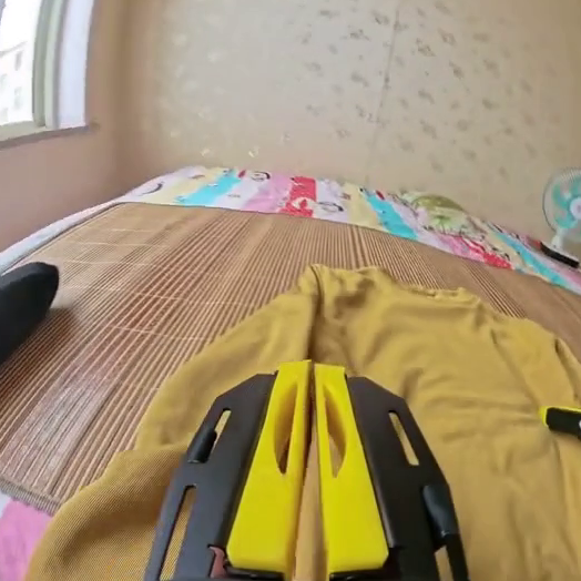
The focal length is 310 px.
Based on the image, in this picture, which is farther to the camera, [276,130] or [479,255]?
[276,130]

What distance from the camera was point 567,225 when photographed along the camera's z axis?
143.6cm

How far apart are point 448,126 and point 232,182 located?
4.251 ft

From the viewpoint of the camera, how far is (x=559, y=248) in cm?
154.8

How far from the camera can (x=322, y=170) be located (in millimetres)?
1910

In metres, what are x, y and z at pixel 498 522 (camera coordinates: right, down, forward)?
(0.205, 0.214, 0.203)

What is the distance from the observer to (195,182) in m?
1.540

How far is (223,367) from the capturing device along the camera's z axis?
0.358m

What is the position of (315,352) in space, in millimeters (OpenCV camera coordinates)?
(31, 76, 384)

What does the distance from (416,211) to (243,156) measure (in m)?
1.089

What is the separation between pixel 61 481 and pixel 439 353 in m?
0.521

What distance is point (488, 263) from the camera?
1.045m

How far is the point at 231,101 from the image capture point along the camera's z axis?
1799 millimetres

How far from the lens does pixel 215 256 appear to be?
71.0 centimetres

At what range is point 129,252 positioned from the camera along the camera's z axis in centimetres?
70.5

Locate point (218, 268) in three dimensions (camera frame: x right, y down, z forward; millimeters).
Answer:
(-147, -47, 649)

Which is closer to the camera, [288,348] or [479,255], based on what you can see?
[288,348]

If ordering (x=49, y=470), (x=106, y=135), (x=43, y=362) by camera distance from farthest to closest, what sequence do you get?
(x=106, y=135), (x=43, y=362), (x=49, y=470)

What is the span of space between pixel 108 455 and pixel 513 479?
44.0 cm

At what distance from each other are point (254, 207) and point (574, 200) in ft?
5.789

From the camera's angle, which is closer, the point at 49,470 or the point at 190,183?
the point at 49,470

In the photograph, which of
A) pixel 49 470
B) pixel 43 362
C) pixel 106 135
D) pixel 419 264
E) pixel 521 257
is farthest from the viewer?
pixel 106 135

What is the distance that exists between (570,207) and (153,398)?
2157 mm
